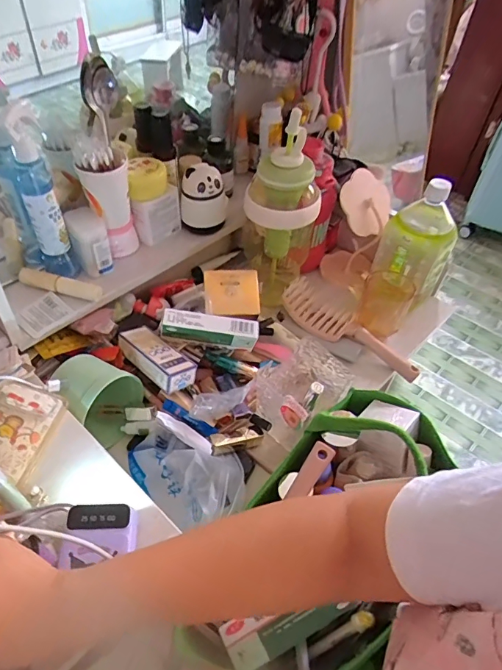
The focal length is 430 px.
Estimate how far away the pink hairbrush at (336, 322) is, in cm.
67.4
